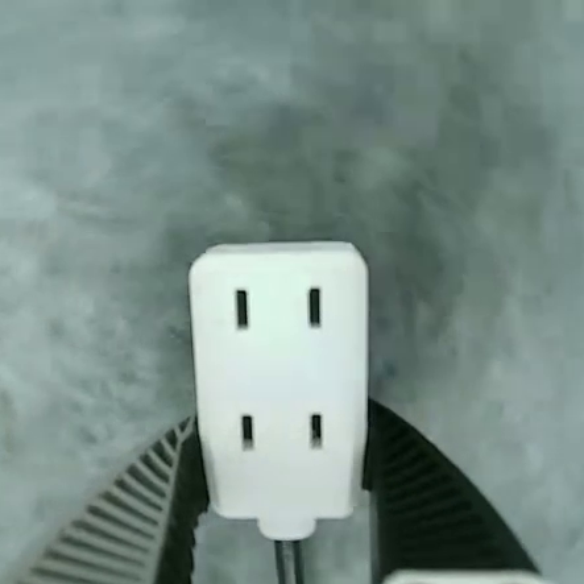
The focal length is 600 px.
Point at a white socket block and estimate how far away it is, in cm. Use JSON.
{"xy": [280, 310], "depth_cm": 9.1}
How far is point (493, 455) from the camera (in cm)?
11.6
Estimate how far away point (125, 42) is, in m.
0.084
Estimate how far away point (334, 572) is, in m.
0.129
